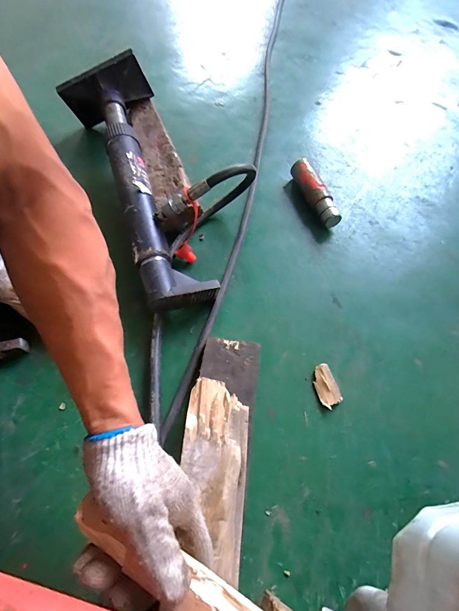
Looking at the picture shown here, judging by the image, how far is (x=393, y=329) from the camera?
0.483 metres

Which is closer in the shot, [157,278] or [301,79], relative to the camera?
[157,278]

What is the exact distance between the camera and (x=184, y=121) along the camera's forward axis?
726 millimetres

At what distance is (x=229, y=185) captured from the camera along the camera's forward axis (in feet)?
1.964

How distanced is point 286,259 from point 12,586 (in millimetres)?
487

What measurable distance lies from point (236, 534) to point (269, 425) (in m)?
0.128

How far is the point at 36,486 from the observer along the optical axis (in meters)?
0.372

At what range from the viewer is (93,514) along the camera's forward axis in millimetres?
264

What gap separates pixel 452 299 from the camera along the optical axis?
1.669 feet

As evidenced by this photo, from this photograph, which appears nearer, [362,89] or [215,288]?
[215,288]

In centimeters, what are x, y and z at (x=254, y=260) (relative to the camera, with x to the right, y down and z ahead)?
(4.3, -7.5, 52.8)

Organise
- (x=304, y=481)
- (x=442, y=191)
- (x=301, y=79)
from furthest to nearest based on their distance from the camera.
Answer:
(x=301, y=79) > (x=442, y=191) > (x=304, y=481)

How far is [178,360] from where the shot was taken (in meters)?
0.447

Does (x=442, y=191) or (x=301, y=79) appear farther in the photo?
(x=301, y=79)

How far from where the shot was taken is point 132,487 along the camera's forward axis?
244mm

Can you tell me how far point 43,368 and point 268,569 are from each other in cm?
37.4

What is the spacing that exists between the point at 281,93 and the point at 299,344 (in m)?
0.665

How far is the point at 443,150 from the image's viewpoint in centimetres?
66.5

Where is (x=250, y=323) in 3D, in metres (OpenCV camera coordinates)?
(0.031, 0.027, 0.473)

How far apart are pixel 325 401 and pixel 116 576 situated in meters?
0.294

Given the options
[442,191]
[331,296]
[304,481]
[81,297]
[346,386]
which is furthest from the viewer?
[442,191]

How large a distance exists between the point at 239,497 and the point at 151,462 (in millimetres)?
126

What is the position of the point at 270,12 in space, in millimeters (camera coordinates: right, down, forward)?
(137, -977, 1047)
